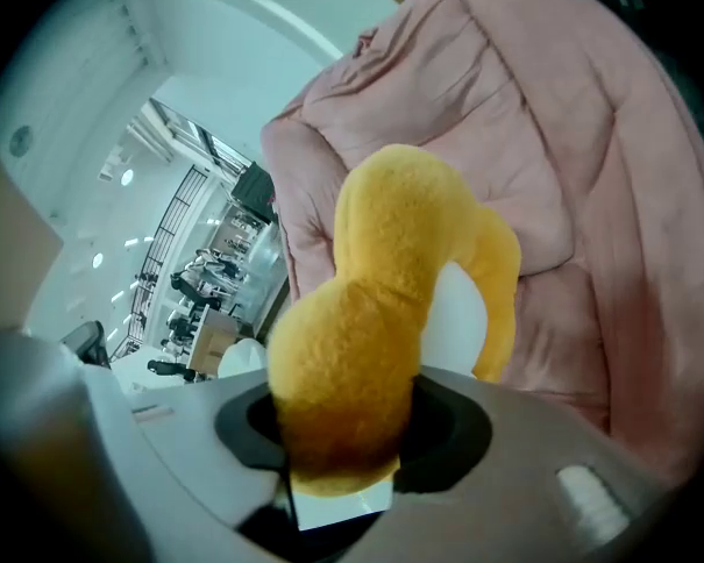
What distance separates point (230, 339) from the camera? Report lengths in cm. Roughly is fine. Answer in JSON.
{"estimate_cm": 150}
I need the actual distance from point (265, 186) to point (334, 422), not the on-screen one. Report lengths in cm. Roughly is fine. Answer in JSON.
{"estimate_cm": 234}
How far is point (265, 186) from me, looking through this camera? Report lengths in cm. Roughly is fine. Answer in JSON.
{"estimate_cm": 181}
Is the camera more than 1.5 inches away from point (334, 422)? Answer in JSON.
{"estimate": true}
